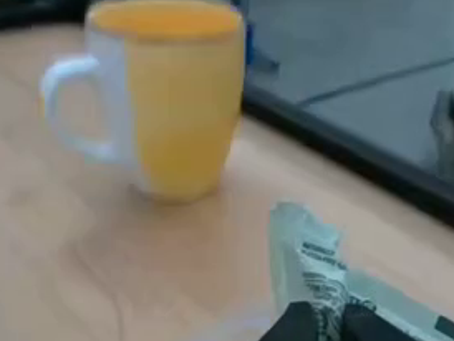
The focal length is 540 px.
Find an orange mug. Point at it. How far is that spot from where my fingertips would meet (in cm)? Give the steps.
Where the fingertips would meet: at (323, 326), depth ≈ 10.9 cm
Orange mug: at (161, 65), depth ≈ 26.8 cm
Forward = object depth - fingertip depth = 26.8 - 10.9 = 15.9 cm
Right of the fingertips ≈ -6.5 cm
Down from the fingertips ≈ -10.2 cm
Straight-line distance = √(forward² + right² + down²) = √(15.9² + (-6.5)² + (-10.2)²) = 20.0 cm
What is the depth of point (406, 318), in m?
0.127
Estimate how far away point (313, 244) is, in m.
0.139
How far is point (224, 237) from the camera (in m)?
0.313
